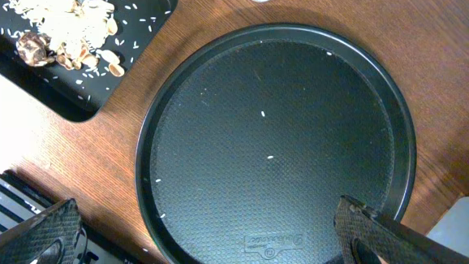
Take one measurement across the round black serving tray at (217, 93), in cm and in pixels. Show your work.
Real size ≈ 35.9 cm
Edges: (139, 144), (414, 144)
Apparent size = 414 - 139 = 275 px
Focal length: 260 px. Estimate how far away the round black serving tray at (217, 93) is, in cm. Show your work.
Distance = focal length · real size / apparent size = 260 · 35.9 / 275 = 33.9 cm
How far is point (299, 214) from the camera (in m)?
0.361
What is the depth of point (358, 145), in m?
0.358
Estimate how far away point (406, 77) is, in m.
0.357
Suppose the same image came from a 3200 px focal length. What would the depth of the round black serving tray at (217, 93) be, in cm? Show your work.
Distance = focal length · real size / apparent size = 3200 · 35.9 / 275 = 417.7 cm
